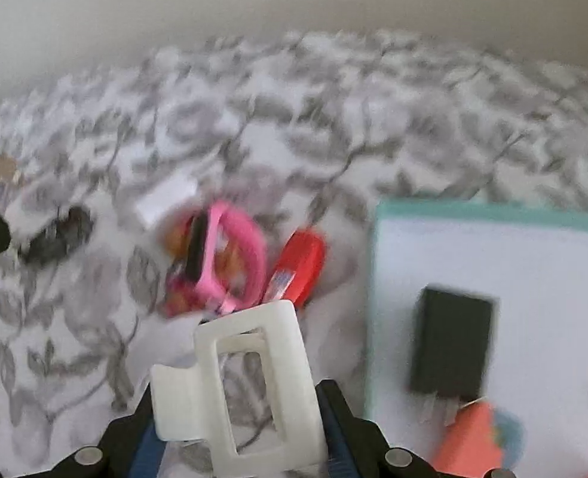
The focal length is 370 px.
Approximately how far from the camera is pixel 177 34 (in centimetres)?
47.9

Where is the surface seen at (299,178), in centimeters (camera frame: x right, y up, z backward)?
(0.5, 4.5, -27.5)

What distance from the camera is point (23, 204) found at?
318 mm

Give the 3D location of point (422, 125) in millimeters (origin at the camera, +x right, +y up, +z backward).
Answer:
(109, 96, -286)

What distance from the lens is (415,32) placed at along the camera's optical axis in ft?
1.401

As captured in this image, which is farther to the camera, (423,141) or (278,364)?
(423,141)

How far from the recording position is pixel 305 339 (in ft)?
0.674

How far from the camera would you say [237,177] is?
11.19 inches

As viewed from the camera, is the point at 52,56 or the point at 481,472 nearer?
the point at 481,472

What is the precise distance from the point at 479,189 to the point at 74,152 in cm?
40.2

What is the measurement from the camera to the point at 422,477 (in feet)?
0.209

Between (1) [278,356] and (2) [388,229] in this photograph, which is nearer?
(1) [278,356]

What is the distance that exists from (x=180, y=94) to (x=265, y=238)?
0.231 meters

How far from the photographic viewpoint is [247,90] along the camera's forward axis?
0.357 meters

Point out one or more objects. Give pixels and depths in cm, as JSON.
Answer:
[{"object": "teal-rimmed white tray", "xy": [387, 240], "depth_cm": 23.0}, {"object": "black charger", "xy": [450, 341], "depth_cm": 16.3}]

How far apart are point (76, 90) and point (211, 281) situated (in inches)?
18.37

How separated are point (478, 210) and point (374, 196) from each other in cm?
7.6

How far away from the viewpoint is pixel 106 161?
1.072 feet
